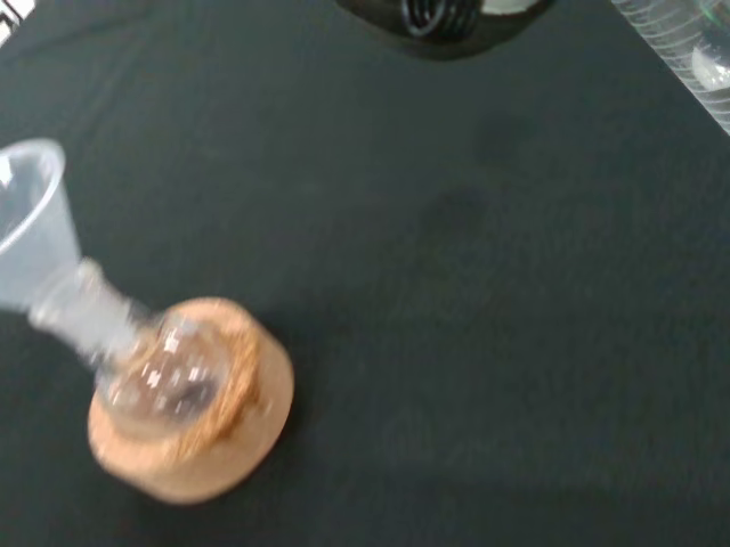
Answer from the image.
From this vantage point, how far off is point (x=42, y=448), in centimetres? Leave out the unit.
32.9
i need the depth for point (x=366, y=80)
(Unit: centimetres) Leave out the unit.
40.6
How far is point (x=366, y=80) to point (x=227, y=311), in centimetres? Leave out the unit.
18.5
what depth is point (x=126, y=321) at
(Unit: centimetres) Leave out the unit.
24.6
Depth of point (x=32, y=113) from the viewer, in centimetres? Leave out the unit.
57.1
Estimate depth: point (x=690, y=153). (Unit: centimetres) Leave out the unit.
28.1
which is nearer, point (x=227, y=311) or point (x=707, y=484)
point (x=707, y=484)
